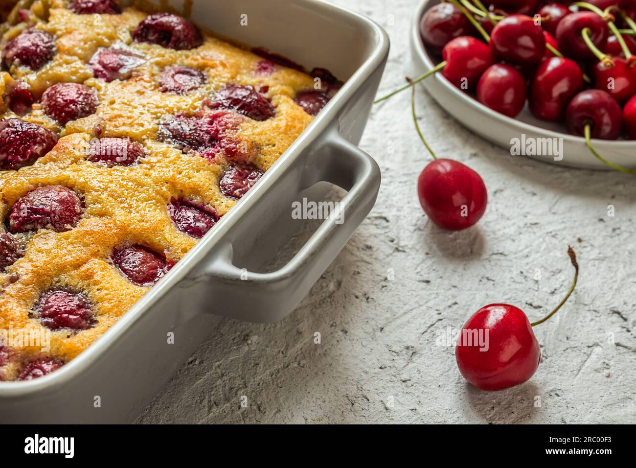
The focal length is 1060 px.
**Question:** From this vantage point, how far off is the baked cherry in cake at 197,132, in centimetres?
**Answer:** approx. 34.2 cm

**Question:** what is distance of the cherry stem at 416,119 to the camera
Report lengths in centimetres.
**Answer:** approx. 41.5 cm

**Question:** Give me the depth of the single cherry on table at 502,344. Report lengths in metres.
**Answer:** approx. 0.324 m

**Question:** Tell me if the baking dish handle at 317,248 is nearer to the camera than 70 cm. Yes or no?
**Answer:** yes

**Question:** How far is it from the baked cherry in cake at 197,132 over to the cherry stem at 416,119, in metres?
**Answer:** approx. 0.107 m

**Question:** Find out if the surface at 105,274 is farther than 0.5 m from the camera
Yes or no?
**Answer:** no

